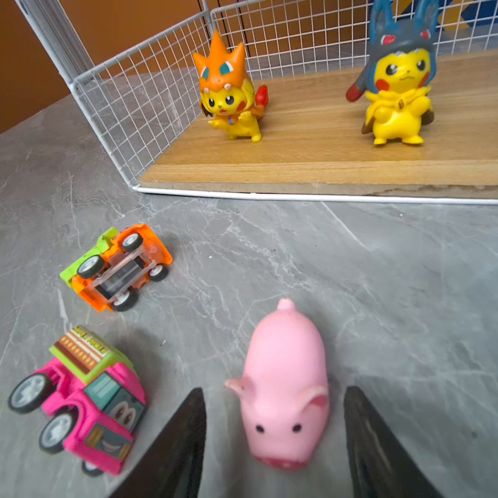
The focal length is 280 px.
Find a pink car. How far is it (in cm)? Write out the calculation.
Location: (86, 389)
Endpoints: (38, 369), (133, 438)
Span in pixels = sqrt((133 - 38)**2 + (438 - 369)**2) = 117 px
Actual span ~ 4.5 cm
Distance from the camera = focal length * actual span / span in pixels = 280 * 4.5 / 117 = 10.8 cm
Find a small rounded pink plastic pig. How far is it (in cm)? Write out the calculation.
Location: (282, 386)
Endpoints: (245, 363), (329, 410)
Span in pixels = sqrt((329 - 245)**2 + (410 - 363)**2) = 96 px
Actual span ~ 3.1 cm
Distance from the camera = focal length * actual span / span in pixels = 280 * 3.1 / 96 = 9.0 cm
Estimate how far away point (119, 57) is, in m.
0.212
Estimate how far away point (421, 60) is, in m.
0.150
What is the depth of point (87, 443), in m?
0.093
